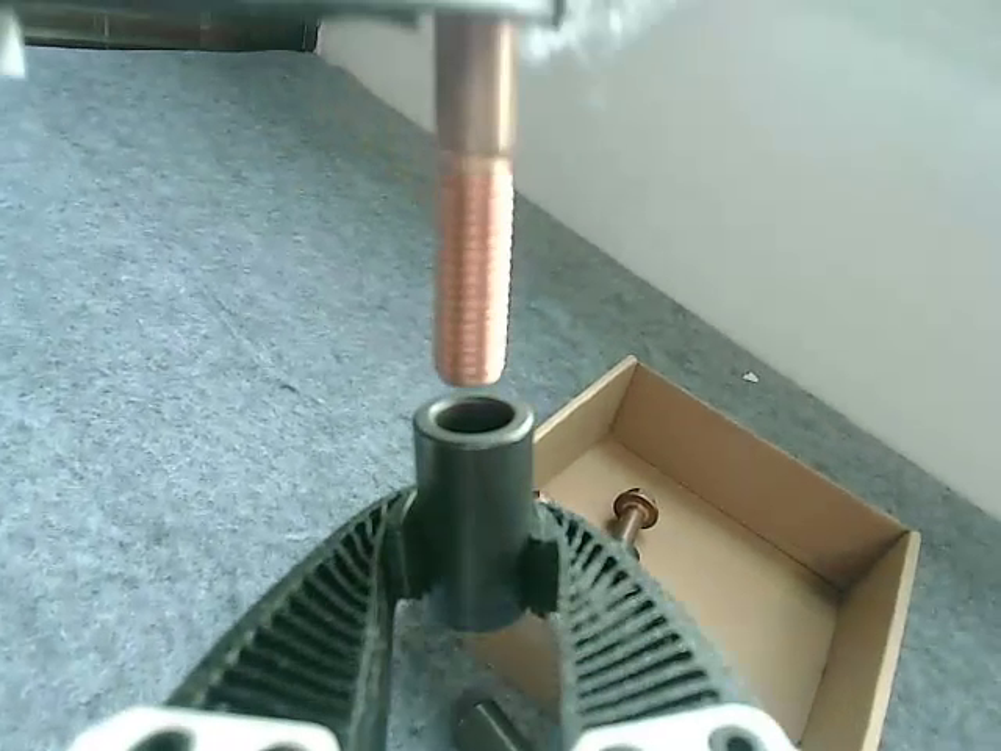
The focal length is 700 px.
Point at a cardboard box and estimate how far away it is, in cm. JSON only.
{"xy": [793, 574], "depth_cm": 33.6}
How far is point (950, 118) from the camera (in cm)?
37.4
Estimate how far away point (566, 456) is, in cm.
33.3
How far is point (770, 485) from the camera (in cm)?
33.3
